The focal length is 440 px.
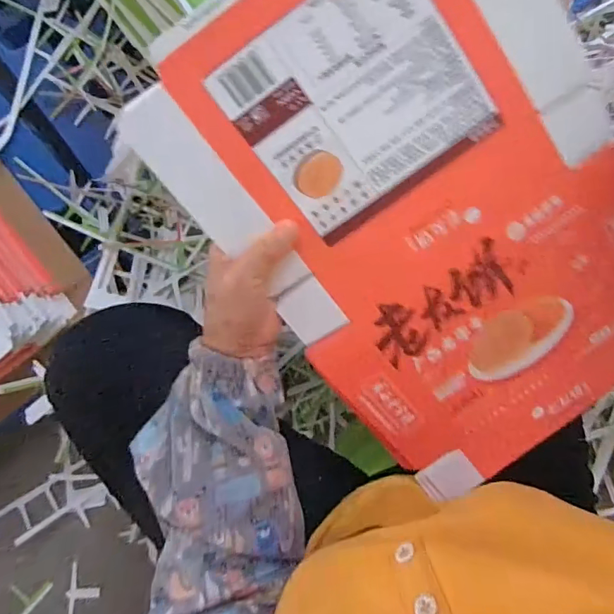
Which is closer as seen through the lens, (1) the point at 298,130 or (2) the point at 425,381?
(1) the point at 298,130

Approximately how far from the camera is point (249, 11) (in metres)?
0.27

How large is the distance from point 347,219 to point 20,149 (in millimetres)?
681

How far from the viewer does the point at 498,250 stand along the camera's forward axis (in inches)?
12.98

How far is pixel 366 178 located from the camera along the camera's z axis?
30.8 centimetres

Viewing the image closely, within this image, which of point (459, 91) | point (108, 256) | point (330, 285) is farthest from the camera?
point (108, 256)

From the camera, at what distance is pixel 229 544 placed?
1.199 ft

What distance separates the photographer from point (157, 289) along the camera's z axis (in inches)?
27.51

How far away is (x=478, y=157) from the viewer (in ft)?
0.97

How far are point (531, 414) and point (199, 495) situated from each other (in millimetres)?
292

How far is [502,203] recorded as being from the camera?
0.31 meters

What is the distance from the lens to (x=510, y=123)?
0.28 meters

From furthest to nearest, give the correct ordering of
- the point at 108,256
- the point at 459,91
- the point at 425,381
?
the point at 108,256 → the point at 425,381 → the point at 459,91

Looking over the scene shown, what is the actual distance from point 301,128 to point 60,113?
0.62 metres

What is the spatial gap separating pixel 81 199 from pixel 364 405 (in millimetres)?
598

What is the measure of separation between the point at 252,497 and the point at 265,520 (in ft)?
0.07

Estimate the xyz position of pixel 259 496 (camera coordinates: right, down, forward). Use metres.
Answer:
(-0.029, 0.134, 0.370)

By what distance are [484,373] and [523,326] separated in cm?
5.4

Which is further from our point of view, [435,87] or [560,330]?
[560,330]

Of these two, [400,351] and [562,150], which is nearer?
[562,150]

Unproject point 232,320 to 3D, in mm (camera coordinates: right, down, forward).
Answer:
(-51, 6, 348)

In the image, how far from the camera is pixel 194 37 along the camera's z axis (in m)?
0.28

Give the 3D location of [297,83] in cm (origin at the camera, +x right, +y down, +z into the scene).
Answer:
(-0.5, -15.3, 28.4)
